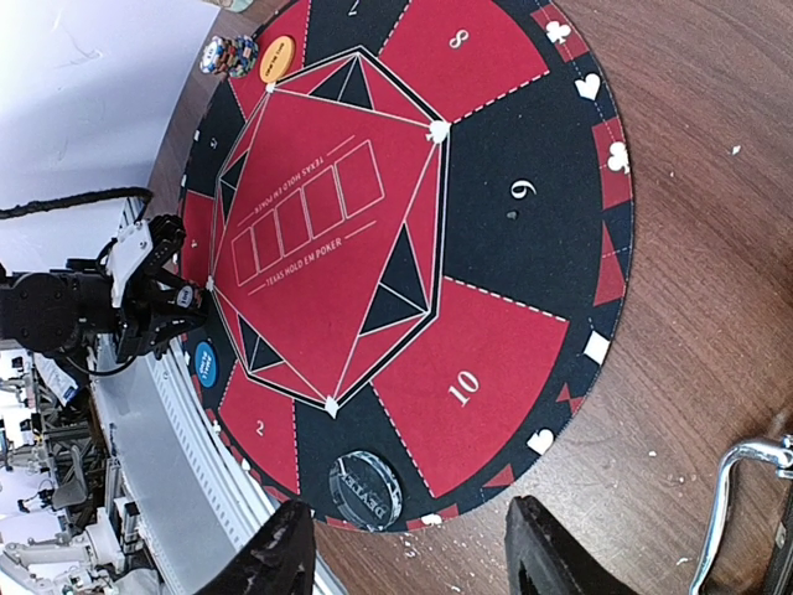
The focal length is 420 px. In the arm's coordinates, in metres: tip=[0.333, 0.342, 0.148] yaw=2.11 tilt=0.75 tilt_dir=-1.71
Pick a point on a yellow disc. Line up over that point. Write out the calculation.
Yellow disc: pixel (276, 61)
Going straight down, the gripper lands at: (562, 406)
Error right in the image ≈ -0.232 m
Error up in the image ≈ 0.282 m
Image right, in the arm's axes = (cos(yaw), sin(yaw)) = (cos(2.11), sin(2.11)) = (-0.513, 0.858)
Image up, in the arm's axes = (-sin(yaw), cos(yaw)) = (-0.858, -0.513)
Move = error right * image right + error up * image up = -0.232 * (-0.513, 0.858) + 0.282 * (-0.858, -0.513) = (-0.123, -0.344) m
New position = tip + move = (0.333, 0.342) + (-0.123, -0.344) = (0.210, -0.002) m
Distance to move = sqrt((-0.123)^2 + (-0.344)^2) = 0.365 m
Lined up to begin with (within 0.02 m)? 0.365 >= 0.02, so no
